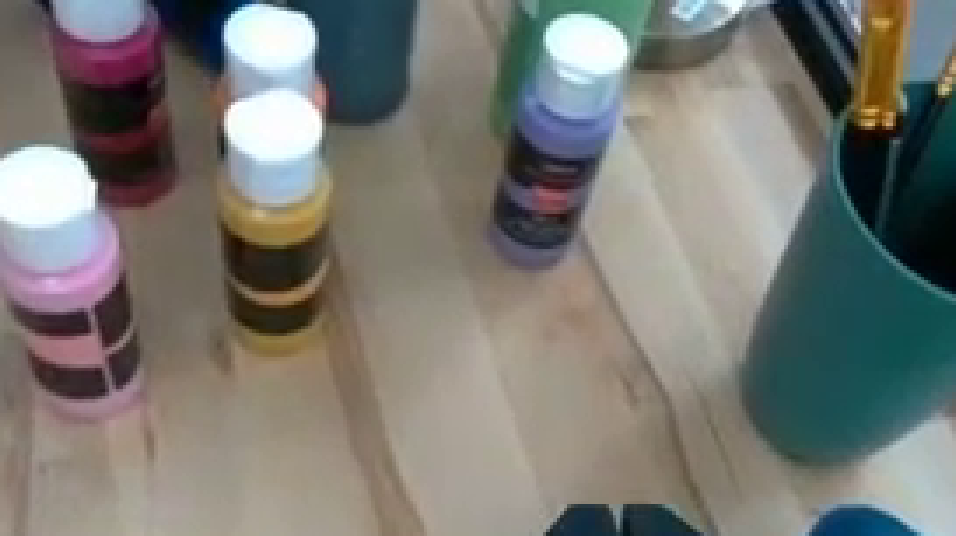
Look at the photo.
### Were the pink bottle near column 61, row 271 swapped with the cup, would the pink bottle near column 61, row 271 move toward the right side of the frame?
yes

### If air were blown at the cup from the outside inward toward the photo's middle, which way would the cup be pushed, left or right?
left

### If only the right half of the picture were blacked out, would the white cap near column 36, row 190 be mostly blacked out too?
no

